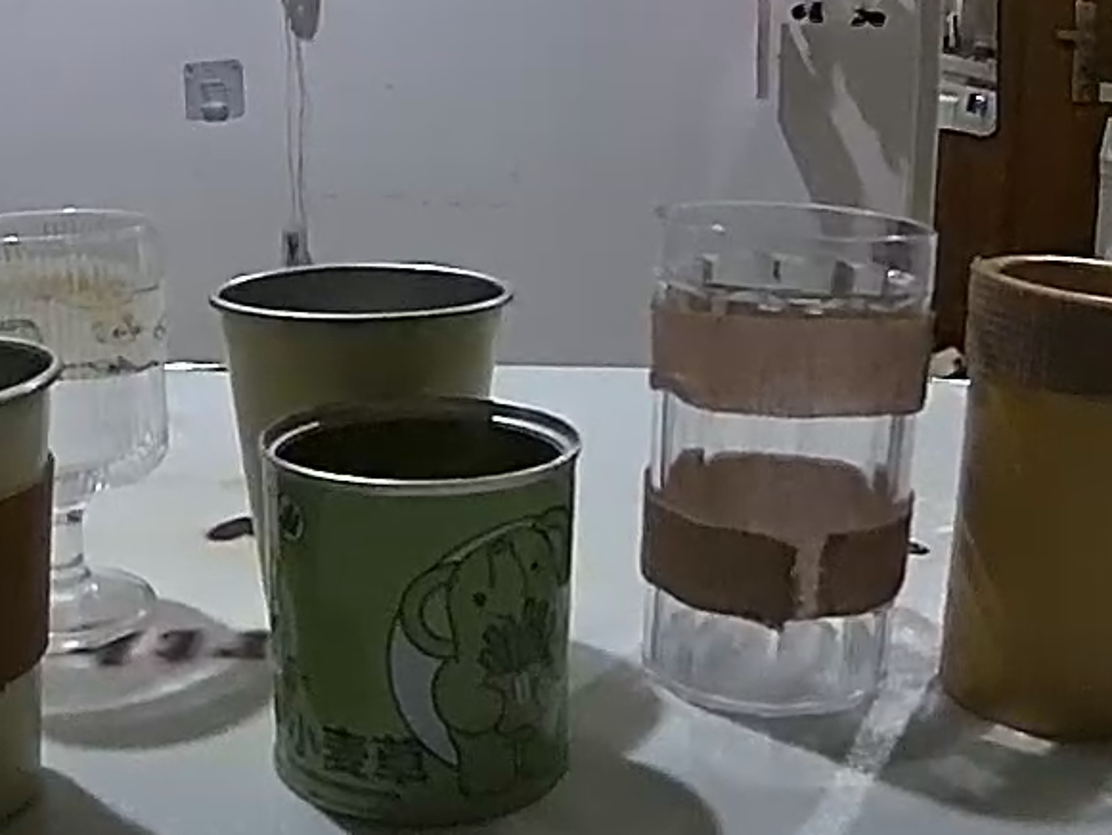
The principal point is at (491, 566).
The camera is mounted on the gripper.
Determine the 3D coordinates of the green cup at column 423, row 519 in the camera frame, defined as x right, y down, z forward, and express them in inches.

(-0.6, -0.4, 11.8)

